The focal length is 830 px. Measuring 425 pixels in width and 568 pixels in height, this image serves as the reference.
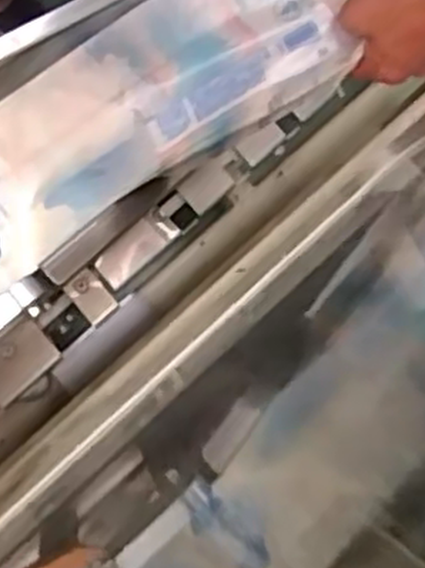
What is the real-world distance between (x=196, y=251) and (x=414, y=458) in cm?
59.6

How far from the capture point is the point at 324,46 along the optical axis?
22.78 inches

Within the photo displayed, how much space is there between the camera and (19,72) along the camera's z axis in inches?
28.24

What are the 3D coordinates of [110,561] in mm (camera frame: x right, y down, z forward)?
(-63, 163, 526)

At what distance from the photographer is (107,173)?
24.94 inches

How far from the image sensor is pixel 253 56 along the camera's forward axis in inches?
23.21

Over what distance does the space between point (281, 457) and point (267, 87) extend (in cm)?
28.7

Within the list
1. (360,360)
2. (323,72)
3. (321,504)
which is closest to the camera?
(323,72)

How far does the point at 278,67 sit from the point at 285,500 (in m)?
0.341

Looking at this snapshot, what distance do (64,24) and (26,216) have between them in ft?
0.660

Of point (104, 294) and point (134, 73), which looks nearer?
point (134, 73)

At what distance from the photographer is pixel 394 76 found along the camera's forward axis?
563 mm

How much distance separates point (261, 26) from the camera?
0.583 metres

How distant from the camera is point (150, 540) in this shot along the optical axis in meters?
0.535

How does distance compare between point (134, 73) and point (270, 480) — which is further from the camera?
point (270, 480)

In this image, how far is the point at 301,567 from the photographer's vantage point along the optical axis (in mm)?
737

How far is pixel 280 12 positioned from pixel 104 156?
174 mm

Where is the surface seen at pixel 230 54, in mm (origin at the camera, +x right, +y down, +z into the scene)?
(14, -168, 597)

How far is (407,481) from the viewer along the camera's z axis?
2.273ft

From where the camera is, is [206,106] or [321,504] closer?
[206,106]

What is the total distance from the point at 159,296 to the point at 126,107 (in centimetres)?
61.1

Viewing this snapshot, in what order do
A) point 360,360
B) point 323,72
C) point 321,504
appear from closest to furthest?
point 323,72
point 360,360
point 321,504

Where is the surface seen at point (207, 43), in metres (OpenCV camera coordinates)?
(-0.002, -0.177, 0.594)
